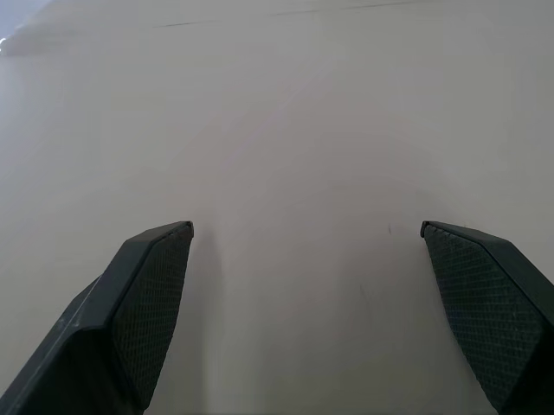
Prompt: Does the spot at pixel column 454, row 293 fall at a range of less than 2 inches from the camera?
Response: No

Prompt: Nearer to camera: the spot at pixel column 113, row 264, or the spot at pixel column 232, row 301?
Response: The spot at pixel column 113, row 264

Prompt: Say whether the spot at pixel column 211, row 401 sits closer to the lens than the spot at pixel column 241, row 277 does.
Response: Yes

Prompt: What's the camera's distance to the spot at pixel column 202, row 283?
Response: Roughly 4.0 inches

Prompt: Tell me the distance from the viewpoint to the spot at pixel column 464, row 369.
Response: Roughly 3.2 inches

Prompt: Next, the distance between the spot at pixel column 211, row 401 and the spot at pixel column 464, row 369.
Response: Roughly 2.4 inches

